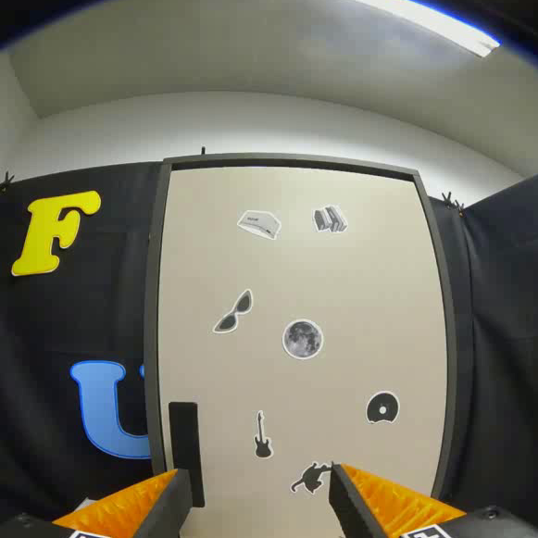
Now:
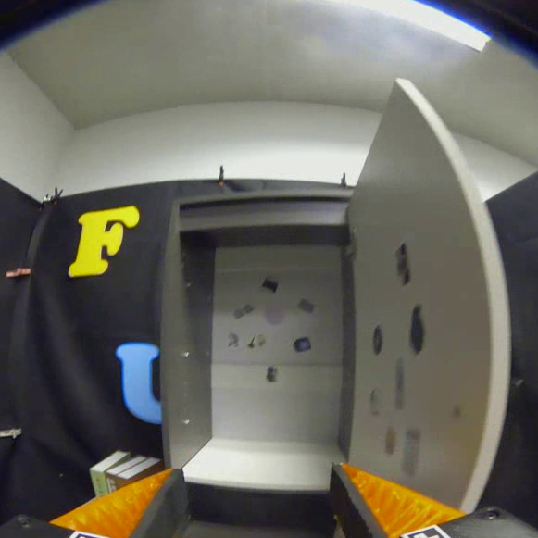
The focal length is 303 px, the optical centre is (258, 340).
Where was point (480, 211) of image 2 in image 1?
moved
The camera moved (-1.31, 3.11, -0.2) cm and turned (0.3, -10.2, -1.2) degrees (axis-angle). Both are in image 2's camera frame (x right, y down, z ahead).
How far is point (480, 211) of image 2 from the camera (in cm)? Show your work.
Match in image 1: it moved, so can't triangulate
Depth ≈ 15.5 cm
